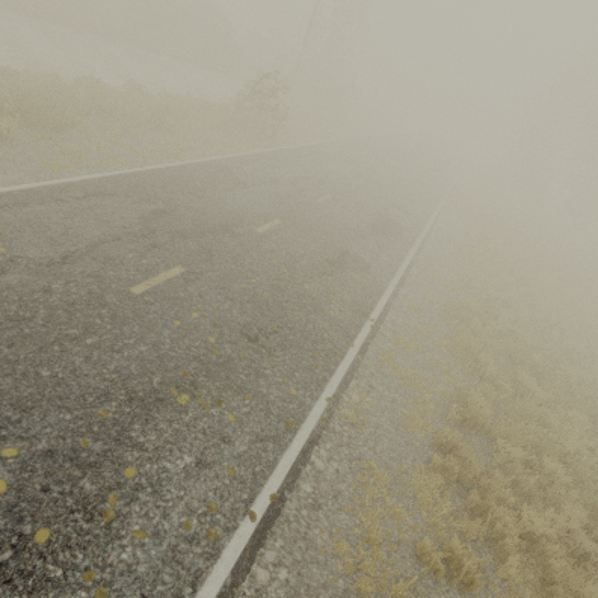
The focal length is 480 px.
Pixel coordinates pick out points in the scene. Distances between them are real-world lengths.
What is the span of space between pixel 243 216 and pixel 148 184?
8.16 ft

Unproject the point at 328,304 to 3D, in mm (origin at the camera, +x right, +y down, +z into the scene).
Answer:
(645, 169, 10870)

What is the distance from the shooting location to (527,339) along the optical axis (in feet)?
47.1

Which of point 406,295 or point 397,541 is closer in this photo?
point 397,541

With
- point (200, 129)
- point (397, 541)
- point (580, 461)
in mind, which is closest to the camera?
point (397, 541)

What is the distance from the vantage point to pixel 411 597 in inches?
219

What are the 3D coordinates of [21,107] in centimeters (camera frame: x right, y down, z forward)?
(-714, -483, 1284)

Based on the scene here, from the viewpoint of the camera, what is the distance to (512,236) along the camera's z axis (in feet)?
91.6

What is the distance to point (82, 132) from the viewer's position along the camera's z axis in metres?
14.1

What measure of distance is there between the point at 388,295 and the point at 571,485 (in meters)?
6.04

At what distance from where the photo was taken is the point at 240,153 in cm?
1865

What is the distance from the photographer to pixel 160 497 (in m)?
5.07

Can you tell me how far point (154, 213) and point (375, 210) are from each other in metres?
10.5

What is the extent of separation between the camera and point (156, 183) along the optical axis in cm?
1262

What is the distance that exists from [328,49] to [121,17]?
1458cm

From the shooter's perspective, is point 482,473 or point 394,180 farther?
point 394,180

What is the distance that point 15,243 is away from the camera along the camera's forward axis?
788 centimetres

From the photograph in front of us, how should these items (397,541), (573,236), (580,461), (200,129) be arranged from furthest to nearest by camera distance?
(573,236) > (200,129) > (580,461) > (397,541)

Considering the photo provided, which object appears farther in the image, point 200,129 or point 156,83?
point 156,83

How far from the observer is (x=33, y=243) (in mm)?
8082

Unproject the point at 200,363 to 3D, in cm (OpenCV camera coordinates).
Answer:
(-151, 100, 724)

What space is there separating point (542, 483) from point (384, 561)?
4.51 meters
